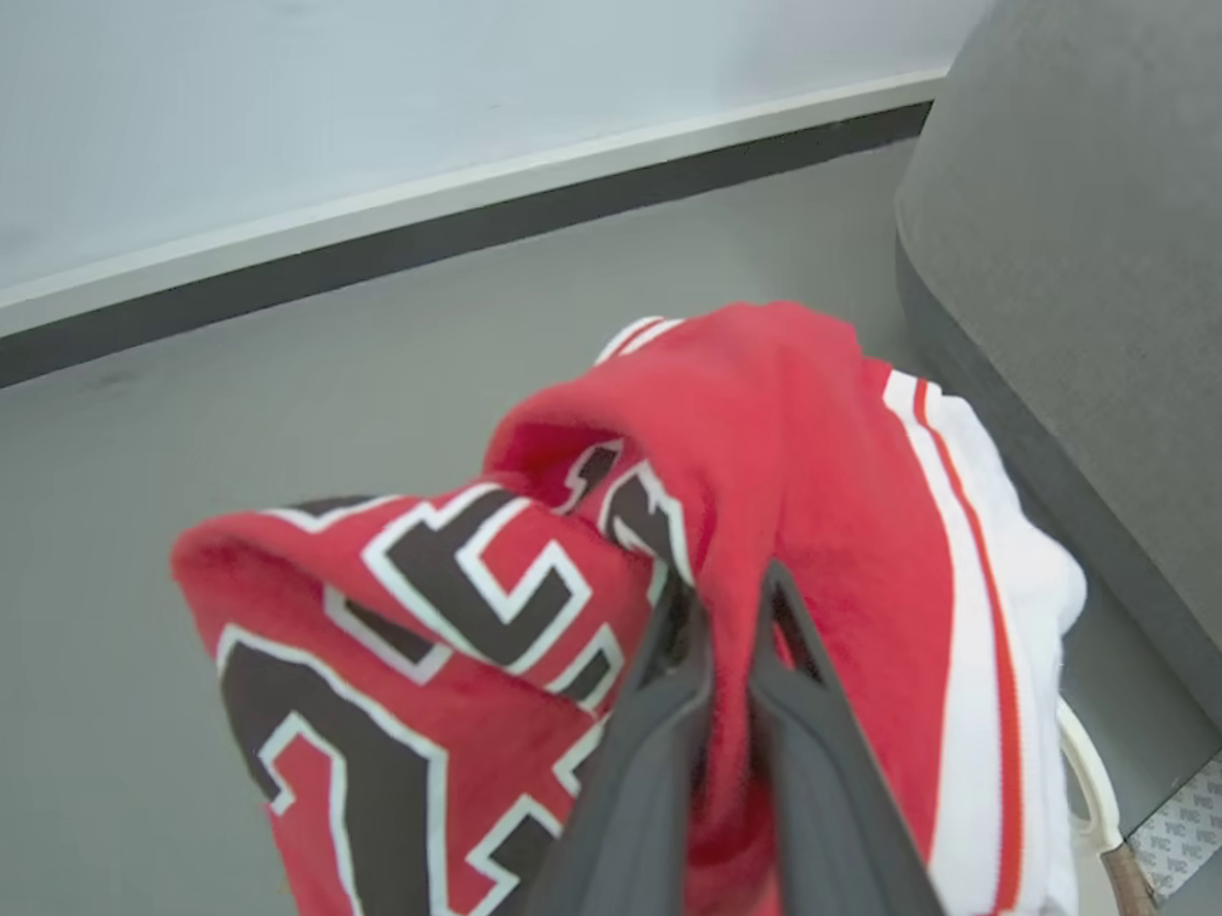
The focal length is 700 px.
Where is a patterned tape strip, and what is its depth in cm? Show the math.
Pixel: (1194, 823)
Opposite edges: (1171, 799), (1218, 851)
Size in the image = √((1218 - 1171)² + (851 - 799)²) = 70 px
Real size ≈ 4.4 cm
Depth = focal length × real size / size in the image = 700 × 4.4 / 70 = 44.0 cm
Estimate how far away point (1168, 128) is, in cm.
31.4
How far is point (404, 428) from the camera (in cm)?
49.9
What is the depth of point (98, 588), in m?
0.420
